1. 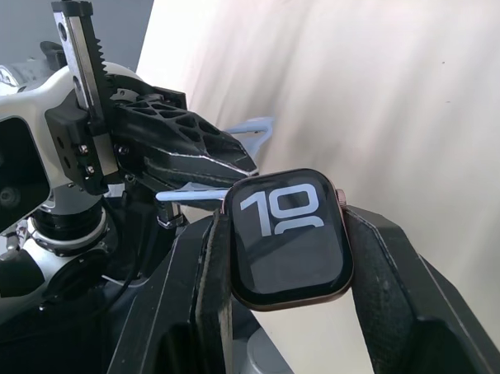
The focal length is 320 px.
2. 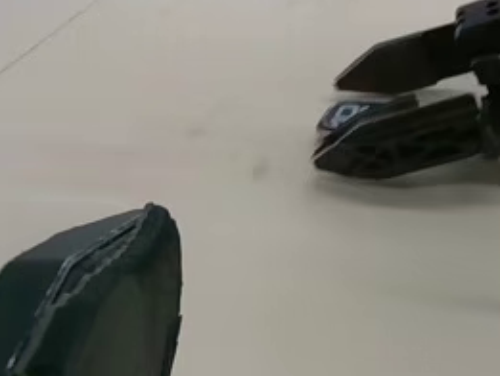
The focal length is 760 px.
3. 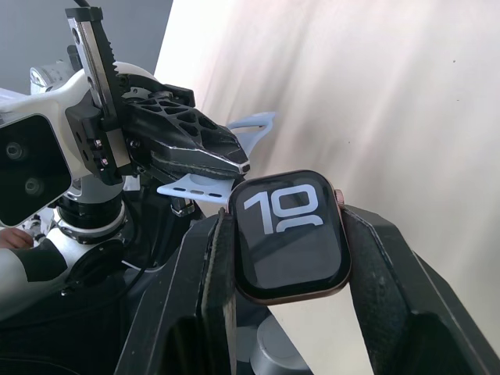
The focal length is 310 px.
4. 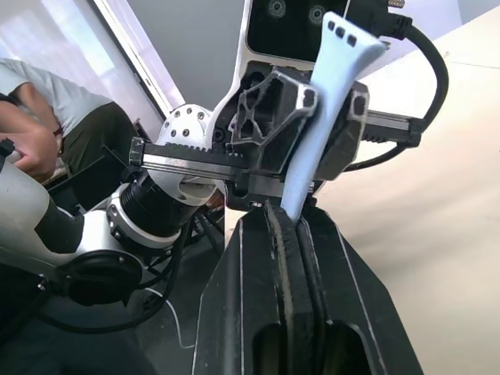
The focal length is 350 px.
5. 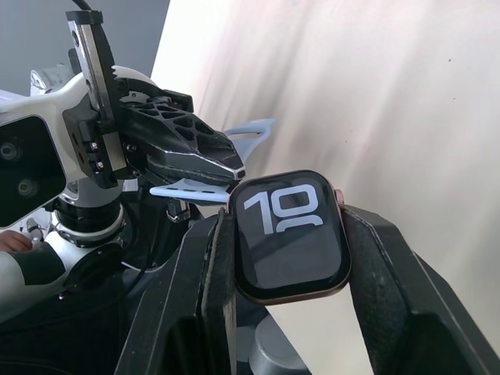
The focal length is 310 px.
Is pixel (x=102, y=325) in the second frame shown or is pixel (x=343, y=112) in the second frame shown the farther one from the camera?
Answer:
pixel (x=343, y=112) in the second frame shown
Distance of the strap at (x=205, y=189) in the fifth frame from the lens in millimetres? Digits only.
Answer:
122
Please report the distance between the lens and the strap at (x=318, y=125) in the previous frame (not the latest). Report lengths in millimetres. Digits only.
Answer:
78
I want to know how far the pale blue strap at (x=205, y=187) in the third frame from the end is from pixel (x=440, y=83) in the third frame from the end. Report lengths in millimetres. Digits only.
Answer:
116
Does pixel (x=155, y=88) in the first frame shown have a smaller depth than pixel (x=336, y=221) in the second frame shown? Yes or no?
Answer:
Yes.
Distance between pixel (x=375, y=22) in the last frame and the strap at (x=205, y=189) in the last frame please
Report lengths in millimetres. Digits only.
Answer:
143
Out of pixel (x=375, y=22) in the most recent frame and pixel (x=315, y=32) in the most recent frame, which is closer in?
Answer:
pixel (x=375, y=22) in the most recent frame
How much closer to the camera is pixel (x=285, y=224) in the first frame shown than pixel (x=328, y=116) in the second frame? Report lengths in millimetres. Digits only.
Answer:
238
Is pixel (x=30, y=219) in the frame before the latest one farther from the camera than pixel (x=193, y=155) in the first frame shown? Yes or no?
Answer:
Yes.
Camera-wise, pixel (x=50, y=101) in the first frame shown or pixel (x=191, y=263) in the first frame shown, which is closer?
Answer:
pixel (x=191, y=263) in the first frame shown
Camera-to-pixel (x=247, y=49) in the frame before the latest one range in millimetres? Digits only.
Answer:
149
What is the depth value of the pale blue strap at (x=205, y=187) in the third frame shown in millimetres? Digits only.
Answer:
124
